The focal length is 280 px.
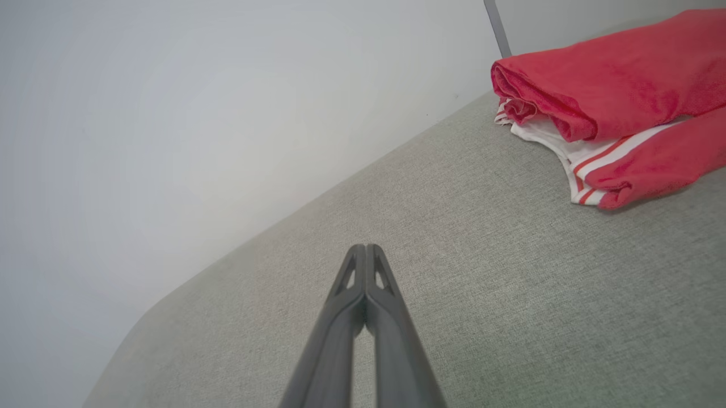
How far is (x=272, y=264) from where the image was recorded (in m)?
0.362

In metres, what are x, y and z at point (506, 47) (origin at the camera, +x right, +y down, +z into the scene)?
(0.279, -0.305, 0.529)

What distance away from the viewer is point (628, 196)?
0.508ft

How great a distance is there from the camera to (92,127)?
1.534ft

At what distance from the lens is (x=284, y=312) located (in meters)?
0.279

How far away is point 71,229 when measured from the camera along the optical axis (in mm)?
549

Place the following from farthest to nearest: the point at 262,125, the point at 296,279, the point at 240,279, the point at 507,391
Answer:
the point at 262,125, the point at 240,279, the point at 296,279, the point at 507,391

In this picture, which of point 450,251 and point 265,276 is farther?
point 265,276

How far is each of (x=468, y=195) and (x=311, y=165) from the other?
39.8 centimetres

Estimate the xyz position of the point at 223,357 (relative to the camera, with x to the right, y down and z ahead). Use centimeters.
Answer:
(-14.3, 15.8, 28.7)

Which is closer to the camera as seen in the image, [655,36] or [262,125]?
[655,36]

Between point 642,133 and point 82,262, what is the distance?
906 millimetres

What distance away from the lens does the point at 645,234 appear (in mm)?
149

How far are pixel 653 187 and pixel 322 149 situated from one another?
49.7 cm

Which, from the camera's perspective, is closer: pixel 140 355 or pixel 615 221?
pixel 615 221

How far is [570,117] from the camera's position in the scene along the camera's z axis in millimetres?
196

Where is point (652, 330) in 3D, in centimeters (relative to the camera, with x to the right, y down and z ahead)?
(13.6, 5.8, 12.4)

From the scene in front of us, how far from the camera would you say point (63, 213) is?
1.744ft

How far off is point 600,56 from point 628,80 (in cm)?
3.7

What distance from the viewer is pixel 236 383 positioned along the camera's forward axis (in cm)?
25.2

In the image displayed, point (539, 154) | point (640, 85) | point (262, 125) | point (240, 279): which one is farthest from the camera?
point (262, 125)

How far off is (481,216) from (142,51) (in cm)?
55.3

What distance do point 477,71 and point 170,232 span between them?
2.308ft
